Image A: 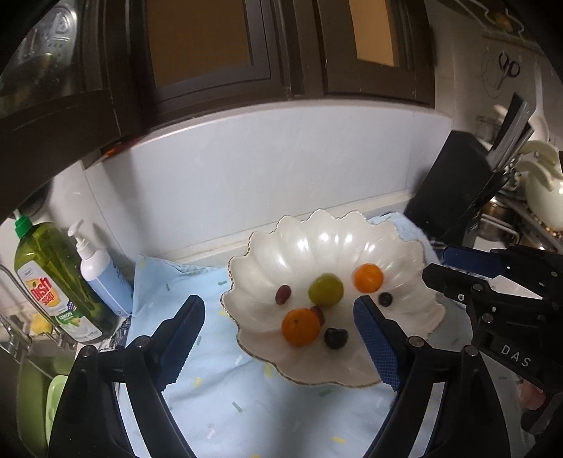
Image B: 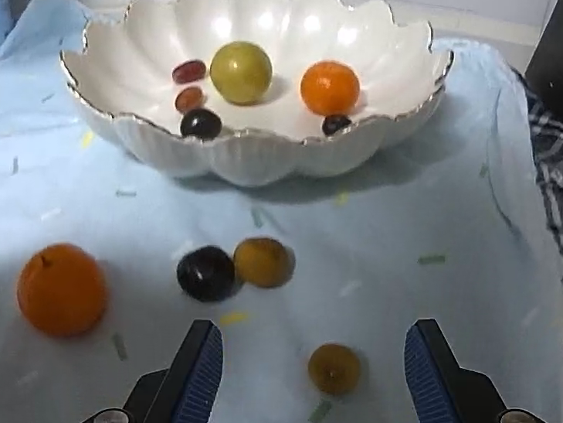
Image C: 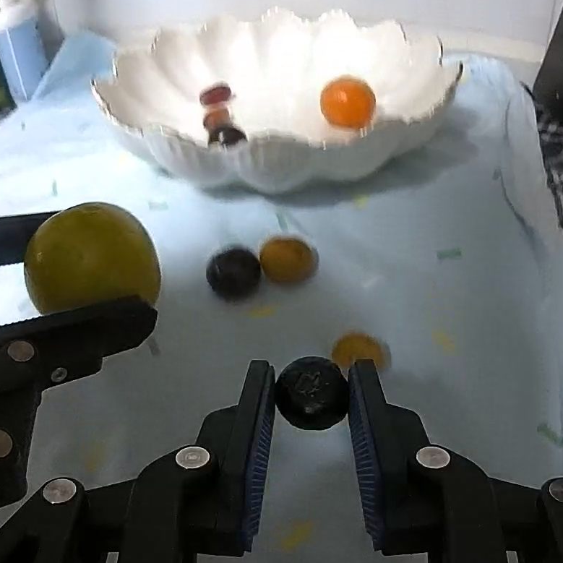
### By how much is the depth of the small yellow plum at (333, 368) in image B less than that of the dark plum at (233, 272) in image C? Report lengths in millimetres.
31

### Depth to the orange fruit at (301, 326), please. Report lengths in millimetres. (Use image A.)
228

